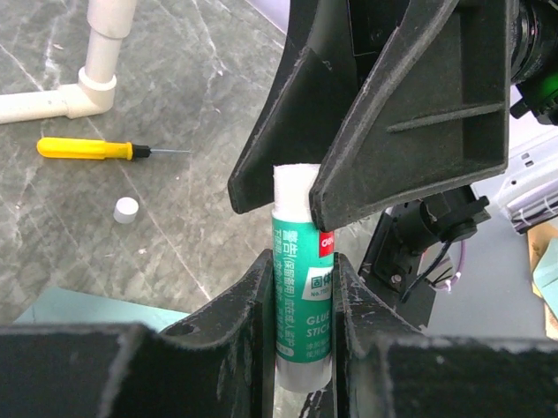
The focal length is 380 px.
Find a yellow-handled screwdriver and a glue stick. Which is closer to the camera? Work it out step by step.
Yellow-handled screwdriver: at (54, 147), depth ~ 36.3 cm
Glue stick: at (303, 246), depth ~ 11.2 cm
Compare the depths: 11.2 < 36.3
Closer: glue stick
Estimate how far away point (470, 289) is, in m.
0.619
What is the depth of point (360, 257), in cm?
53.0
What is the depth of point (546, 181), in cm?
44.8
